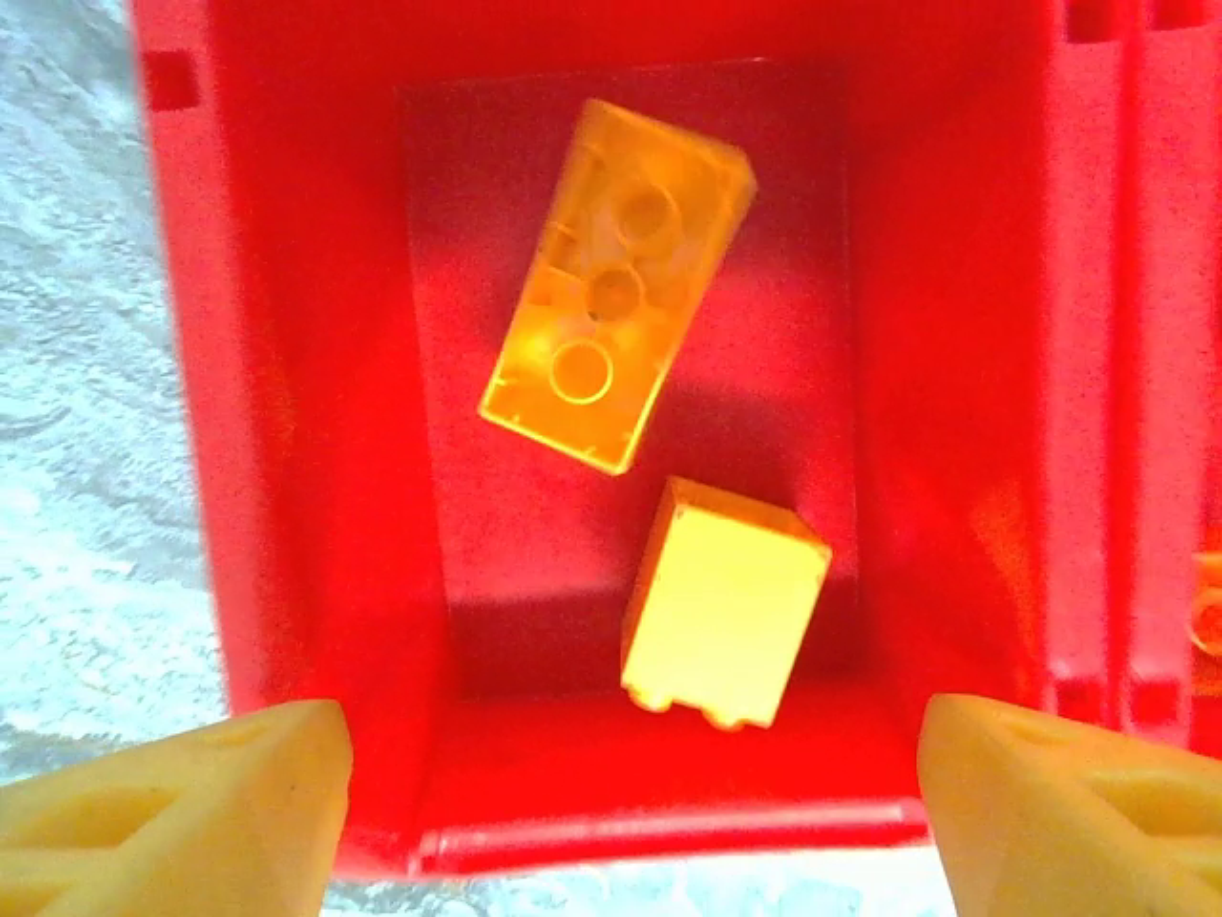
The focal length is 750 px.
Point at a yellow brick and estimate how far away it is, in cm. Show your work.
Pixel: (652, 201)
Endpoints: (560, 449), (676, 129)
Size in the image = √((676 - 560)² + (449 - 129)²) = 340 px
Actual size ≈ 6.2 cm
Distance from the camera = focal length · actual size / size in the image = 750 · 6.2 / 340 = 13.7 cm
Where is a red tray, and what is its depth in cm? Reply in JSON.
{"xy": [930, 362], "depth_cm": 13.1}
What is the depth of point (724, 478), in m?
0.17
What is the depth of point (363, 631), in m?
0.13
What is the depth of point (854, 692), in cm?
17.2
